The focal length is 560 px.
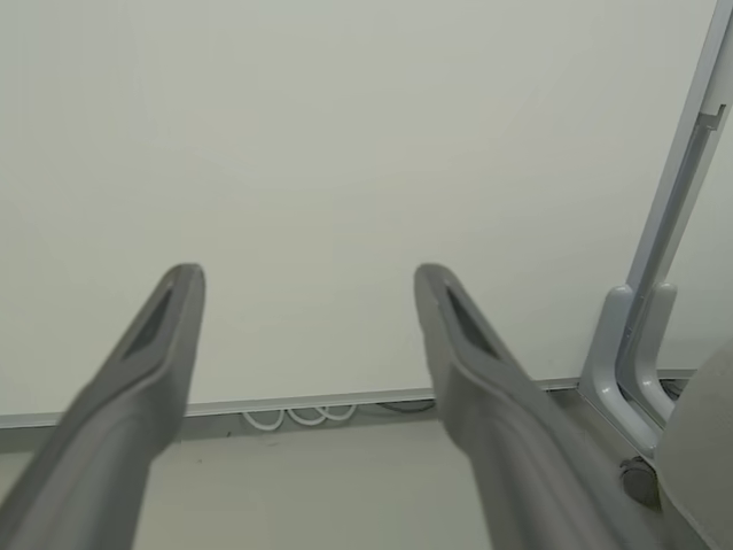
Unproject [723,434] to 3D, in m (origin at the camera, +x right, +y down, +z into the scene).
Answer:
(0.357, 0.160, 0.590)

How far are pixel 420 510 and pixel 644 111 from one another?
57.6 centimetres

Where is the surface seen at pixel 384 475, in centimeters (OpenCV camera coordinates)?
(2.3, 27.3, 78.4)

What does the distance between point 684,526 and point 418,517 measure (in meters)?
0.297

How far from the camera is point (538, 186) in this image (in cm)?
71.8

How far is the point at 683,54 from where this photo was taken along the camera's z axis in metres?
0.686

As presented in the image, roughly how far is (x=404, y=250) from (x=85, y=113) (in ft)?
1.300

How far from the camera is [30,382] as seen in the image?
0.662m

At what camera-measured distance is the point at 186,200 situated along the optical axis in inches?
23.94

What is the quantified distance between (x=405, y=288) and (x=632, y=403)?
444 millimetres

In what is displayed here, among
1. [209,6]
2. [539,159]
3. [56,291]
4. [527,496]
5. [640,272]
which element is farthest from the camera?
[640,272]

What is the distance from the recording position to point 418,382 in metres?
0.820

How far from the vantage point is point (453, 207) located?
2.300ft

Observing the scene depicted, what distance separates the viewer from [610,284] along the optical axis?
2.714 ft

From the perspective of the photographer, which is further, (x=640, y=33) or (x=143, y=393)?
(x=640, y=33)

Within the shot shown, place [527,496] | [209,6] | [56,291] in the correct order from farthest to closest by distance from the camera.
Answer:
[56,291] → [209,6] → [527,496]

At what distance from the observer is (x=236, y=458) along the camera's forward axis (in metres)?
0.773

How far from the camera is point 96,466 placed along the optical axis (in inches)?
2.62

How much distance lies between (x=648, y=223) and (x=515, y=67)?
316 mm

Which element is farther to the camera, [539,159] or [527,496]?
[539,159]

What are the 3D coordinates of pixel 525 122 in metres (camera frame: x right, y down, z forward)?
(0.189, -0.182, 0.672)

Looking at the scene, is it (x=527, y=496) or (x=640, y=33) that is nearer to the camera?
(x=527, y=496)

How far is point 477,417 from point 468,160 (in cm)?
62.7
